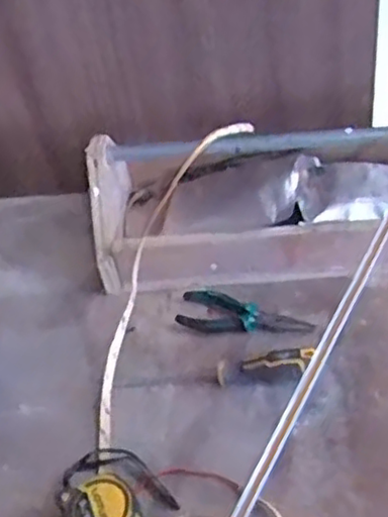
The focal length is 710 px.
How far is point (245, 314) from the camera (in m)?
0.789
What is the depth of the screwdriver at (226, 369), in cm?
73.5
